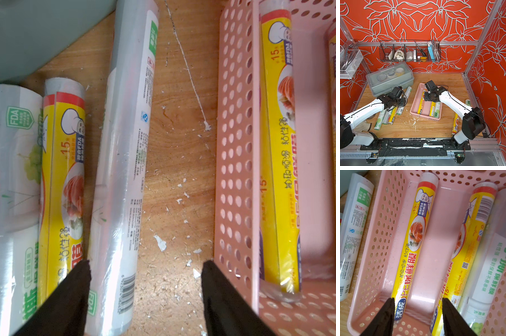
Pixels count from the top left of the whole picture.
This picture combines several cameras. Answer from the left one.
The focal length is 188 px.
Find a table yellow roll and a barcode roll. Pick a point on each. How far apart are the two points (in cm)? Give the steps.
Table yellow roll: at (63, 180), depth: about 17.4 cm
Barcode roll: at (121, 162), depth: about 17.2 cm
Offset in the image plane: about 5.7 cm
Depth offset = 17.4 - 17.2 = 0.2 cm
Total distance = sqrt(offset in the image plane^2 + depth offset^2) = sqrt(5.7^2 + 0.2^2) = 5.7 cm
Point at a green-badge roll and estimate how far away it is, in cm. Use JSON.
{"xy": [8, 189], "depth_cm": 16.1}
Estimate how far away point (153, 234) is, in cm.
21.5
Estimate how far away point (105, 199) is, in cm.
17.0
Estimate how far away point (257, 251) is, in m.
0.144
